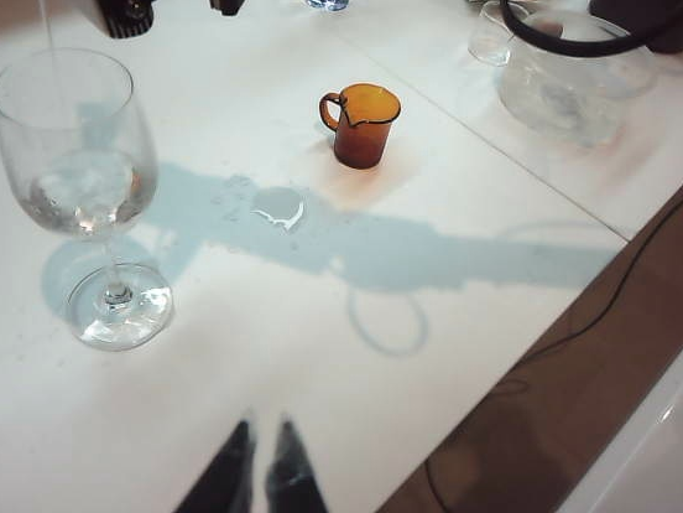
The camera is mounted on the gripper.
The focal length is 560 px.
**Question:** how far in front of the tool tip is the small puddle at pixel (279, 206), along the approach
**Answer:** 15.1 in from the fingertips.

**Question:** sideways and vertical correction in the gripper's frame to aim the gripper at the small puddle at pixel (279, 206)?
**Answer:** The gripper should go 1.2 in left and 6.2 in down.

